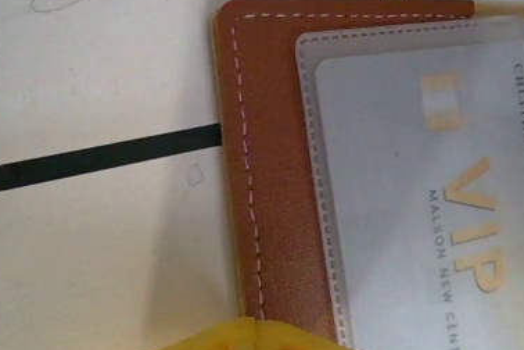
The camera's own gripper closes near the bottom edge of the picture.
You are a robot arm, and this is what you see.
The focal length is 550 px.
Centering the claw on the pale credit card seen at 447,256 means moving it 3.9 centimeters right and 0.6 centimeters up.
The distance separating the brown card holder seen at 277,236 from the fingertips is 2.0 centimeters.
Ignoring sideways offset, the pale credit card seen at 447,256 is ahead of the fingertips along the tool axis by 1.8 centimeters.
